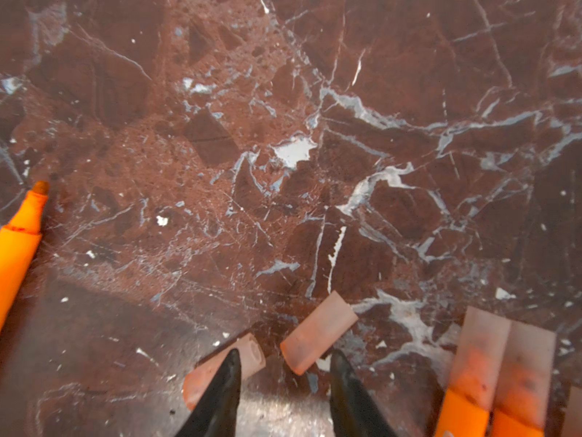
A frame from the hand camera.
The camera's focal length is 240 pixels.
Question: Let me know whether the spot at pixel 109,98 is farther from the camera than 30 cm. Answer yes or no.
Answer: no

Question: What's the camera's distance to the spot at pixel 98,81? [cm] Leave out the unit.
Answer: 13.8

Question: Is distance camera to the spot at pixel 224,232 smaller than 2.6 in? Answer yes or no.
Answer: no

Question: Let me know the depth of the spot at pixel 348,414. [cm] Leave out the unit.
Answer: 6.8

